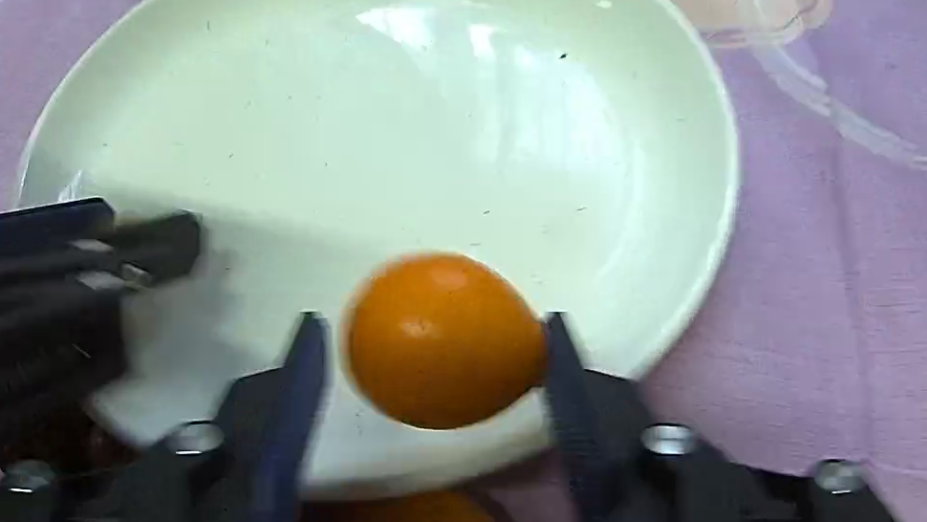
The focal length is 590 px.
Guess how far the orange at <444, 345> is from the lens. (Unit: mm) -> 98 millimeters
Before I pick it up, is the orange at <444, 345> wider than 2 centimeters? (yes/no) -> Yes
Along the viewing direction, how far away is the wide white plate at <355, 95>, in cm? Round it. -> 23 centimeters
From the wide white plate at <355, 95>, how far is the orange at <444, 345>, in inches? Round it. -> 6 inches
